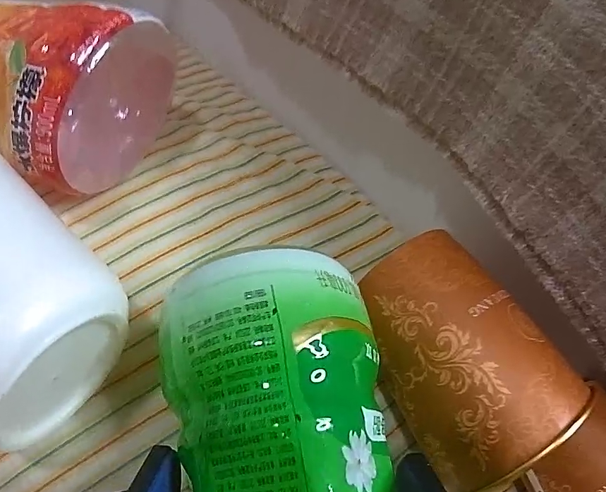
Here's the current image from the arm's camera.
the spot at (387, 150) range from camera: 7.1 inches
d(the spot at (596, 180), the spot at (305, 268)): 3.9 inches
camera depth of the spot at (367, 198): 8.0 inches
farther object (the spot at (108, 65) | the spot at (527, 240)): the spot at (527, 240)
